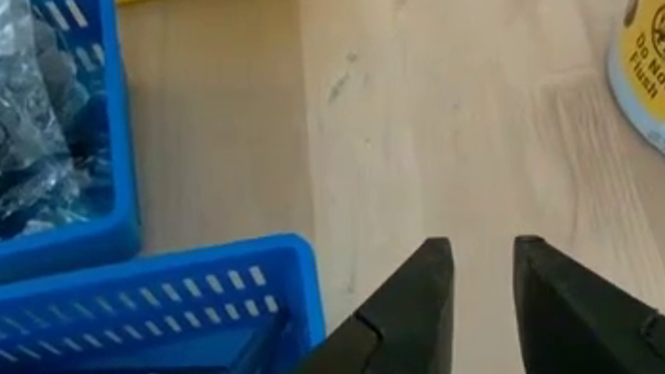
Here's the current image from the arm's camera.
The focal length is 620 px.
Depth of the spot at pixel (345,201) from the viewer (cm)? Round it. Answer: Somewhere near 26 centimeters.
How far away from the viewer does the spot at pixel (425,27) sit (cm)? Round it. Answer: Estimated at 30 centimeters.
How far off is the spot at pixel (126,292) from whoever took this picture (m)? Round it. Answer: About 0.21 meters from the camera.
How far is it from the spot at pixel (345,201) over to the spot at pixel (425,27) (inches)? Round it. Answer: Close to 4 inches.
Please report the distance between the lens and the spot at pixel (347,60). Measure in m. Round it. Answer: 0.29 meters, roughly.
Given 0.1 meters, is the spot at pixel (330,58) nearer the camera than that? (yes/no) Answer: no
